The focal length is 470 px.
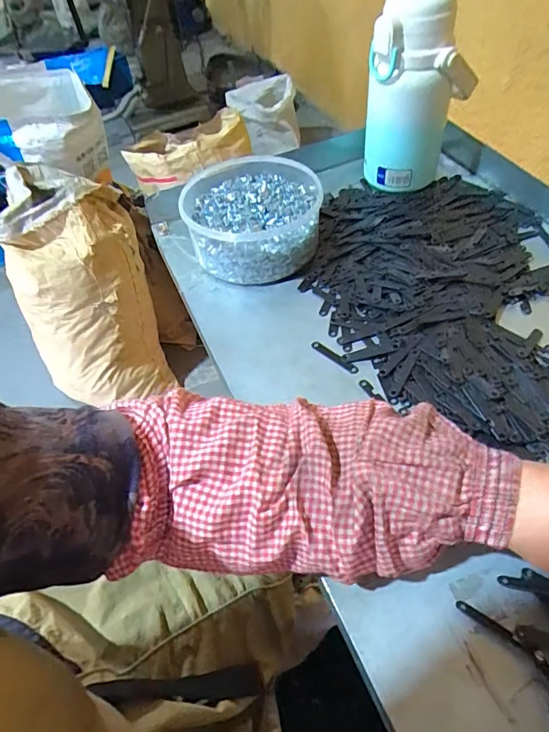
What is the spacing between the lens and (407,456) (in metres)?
0.27

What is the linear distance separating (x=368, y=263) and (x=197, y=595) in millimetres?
396

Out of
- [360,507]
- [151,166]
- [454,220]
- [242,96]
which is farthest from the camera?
[242,96]

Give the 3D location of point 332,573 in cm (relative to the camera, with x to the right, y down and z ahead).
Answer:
(3.5, 12.3, 28.2)

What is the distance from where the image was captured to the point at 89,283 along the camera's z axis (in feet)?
3.71

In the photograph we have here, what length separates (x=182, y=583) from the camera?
509 mm

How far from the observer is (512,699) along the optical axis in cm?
26.7

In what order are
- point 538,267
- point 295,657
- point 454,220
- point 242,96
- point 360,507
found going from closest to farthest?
1. point 360,507
2. point 538,267
3. point 454,220
4. point 295,657
5. point 242,96

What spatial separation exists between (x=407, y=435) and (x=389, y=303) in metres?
0.21

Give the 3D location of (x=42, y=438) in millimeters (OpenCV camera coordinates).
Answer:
(-122, 38, 248)

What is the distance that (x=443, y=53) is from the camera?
0.48 metres

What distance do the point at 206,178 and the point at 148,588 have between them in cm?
45.2

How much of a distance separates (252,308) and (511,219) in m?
0.31

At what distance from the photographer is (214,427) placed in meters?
0.30

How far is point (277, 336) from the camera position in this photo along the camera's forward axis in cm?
45.2

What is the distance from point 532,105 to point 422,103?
1.15m

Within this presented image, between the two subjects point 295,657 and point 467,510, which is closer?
point 467,510

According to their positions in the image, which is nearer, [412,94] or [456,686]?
[456,686]

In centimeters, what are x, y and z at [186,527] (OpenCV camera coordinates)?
(-5.3, 9.8, 28.7)

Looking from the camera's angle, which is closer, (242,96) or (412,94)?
(412,94)

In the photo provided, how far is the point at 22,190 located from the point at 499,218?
1126 mm

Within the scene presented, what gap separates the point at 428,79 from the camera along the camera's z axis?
499 mm

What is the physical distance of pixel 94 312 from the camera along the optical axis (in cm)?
118.4
